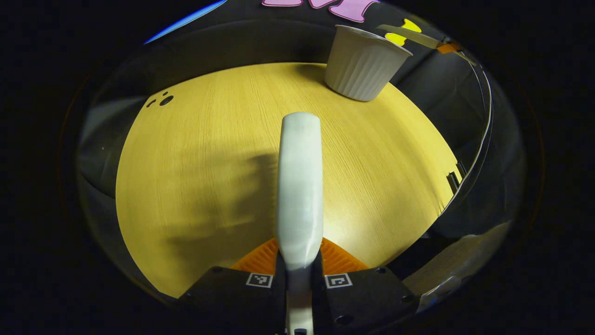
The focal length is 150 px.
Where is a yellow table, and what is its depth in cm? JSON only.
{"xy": [195, 163], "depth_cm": 17.9}
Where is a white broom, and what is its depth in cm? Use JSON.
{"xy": [300, 186], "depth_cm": 10.6}
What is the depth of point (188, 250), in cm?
12.8
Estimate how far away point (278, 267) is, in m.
0.082
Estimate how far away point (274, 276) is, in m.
0.070
